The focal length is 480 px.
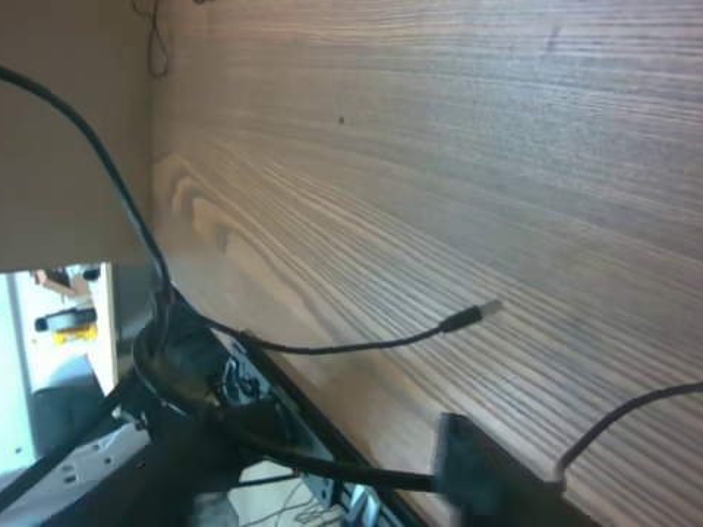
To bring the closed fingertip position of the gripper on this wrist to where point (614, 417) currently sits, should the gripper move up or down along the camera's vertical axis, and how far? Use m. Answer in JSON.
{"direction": "down", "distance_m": 0.048}

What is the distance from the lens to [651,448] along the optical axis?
0.25 metres

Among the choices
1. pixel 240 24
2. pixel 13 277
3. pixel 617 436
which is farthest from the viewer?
pixel 13 277

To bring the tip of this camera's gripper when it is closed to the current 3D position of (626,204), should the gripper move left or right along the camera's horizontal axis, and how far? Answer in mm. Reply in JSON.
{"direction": "right", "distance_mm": 140}

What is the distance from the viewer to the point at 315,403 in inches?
19.79

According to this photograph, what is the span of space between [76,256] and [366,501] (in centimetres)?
69.7

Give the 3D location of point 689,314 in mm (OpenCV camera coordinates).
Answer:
(155, 23, 225)

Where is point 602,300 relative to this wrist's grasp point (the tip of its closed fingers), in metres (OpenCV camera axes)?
(0.136, -0.015, 0.160)

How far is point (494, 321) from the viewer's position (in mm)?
310

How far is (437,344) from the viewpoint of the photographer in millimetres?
353

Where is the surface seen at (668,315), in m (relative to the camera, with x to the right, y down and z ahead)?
(0.151, 0.025, 0.232)

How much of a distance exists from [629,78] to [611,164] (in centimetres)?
4.1

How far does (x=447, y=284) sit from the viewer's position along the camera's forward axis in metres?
0.34

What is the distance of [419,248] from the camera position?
0.35 m

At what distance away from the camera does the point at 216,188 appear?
2.068ft

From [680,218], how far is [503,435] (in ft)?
0.56

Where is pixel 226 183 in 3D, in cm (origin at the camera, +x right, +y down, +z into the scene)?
(-16.1, -10.2, 60.3)

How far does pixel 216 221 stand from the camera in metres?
0.65

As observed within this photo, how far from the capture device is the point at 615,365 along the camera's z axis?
254mm

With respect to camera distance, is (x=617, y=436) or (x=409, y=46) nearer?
(x=617, y=436)

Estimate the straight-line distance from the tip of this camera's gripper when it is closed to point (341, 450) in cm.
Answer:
38.1

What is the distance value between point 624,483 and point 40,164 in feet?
2.80

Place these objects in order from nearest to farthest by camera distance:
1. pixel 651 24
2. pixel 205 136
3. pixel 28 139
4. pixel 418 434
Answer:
pixel 651 24 < pixel 418 434 < pixel 205 136 < pixel 28 139

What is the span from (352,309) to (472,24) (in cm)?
24.3

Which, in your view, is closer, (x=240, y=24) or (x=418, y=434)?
(x=418, y=434)

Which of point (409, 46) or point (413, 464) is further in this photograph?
point (413, 464)

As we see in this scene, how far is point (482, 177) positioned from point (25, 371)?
2700 millimetres
